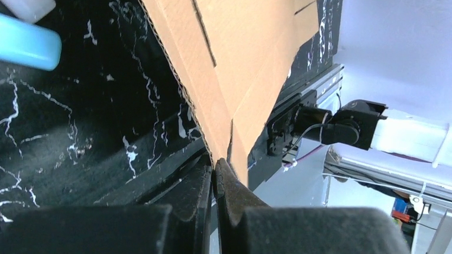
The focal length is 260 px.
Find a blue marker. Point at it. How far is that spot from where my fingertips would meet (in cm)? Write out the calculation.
Where the fingertips would meet: at (213, 162), depth ≈ 14.9 cm
Blue marker: at (10, 40), depth ≈ 13.8 cm
Forward = object depth - fingertip depth = 13.8 - 14.9 = -1.1 cm
Right of the fingertips ≈ -11.1 cm
Down from the fingertips ≈ -6.7 cm
Distance = sqrt(forward^2 + right^2 + down^2) = sqrt((-1.1)^2 + (-11.1)^2 + (-6.7)^2) = 13.0 cm
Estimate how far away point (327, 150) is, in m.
0.765
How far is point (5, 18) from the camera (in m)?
0.137
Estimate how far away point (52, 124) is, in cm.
17.9
